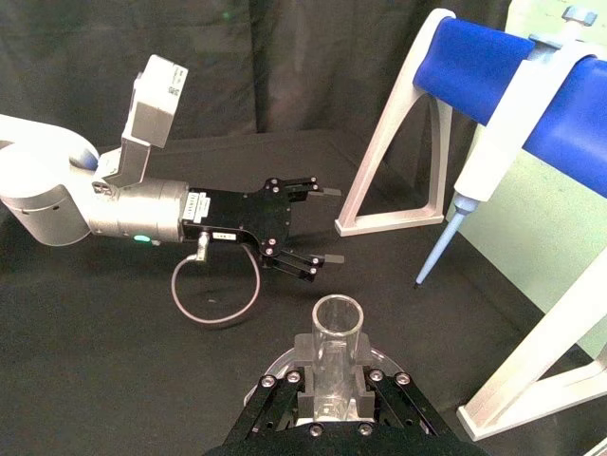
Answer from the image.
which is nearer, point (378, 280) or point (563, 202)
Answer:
Of point (378, 280) and point (563, 202), the shallower in depth is point (378, 280).
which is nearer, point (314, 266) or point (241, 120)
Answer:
Of point (314, 266) and point (241, 120), the shallower in depth is point (314, 266).
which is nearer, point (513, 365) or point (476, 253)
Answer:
Of point (513, 365) and point (476, 253), the shallower in depth is point (513, 365).
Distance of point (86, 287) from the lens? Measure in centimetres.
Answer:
The distance from the camera to point (86, 287) is 41.0 cm.
